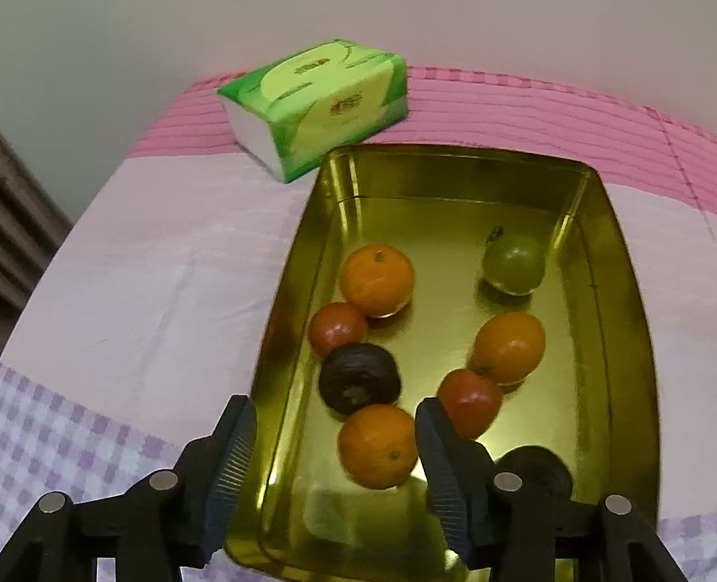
Q1. How far off is the dark brown fruit seen at column 359, row 378 from whoever took this picture? Roughly is fine. Don't use digits.
A1. seventeen centimetres

Q2. How far does the spot at pixel column 24, row 228 lie from the point of view of this shot? Roughly is fine. Don't use digits.
A2. seventy-three centimetres

Q3. Could you estimate how much farther the green tissue pack seen at column 319, row 106 is from the camera than the gold tin tray seen at column 629, row 317? Roughly is fine. Don't use digits.
A3. ten centimetres

Q4. What's the distance from my viewpoint to the brown kiwi seen at column 536, row 467? Roughly is fine. Don't use digits.
A4. fourteen centimetres

Q5. I need to know which of the green fruit seen at column 514, row 265 and the spot at pixel column 325, row 552 is farther from the camera.
A5. the green fruit seen at column 514, row 265

Q6. As seen in the photo, which lies farther from the camera: the spot at pixel column 362, row 420 or the spot at pixel column 167, row 308?
A6. the spot at pixel column 167, row 308

Q7. Along the viewing direction, how far away is the spot at pixel column 168, row 527? Roughly is fine. Don't use digits.
A7. six centimetres

